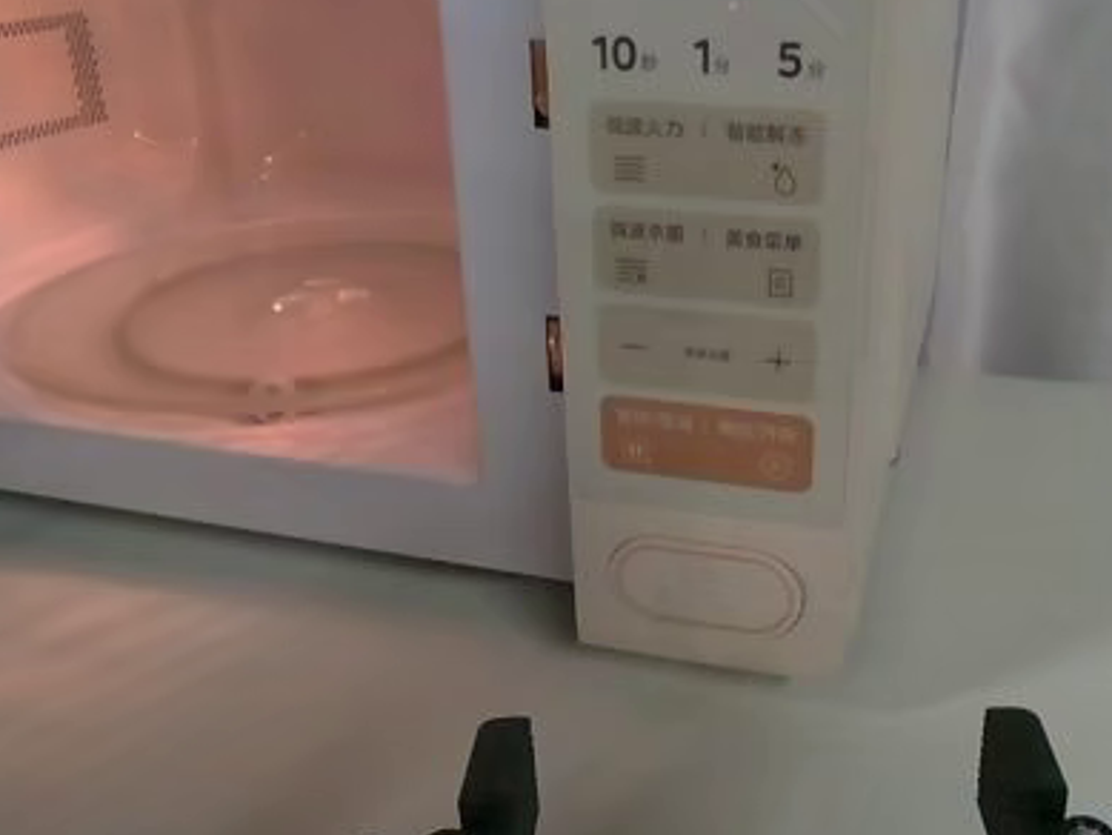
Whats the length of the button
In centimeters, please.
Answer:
5.6
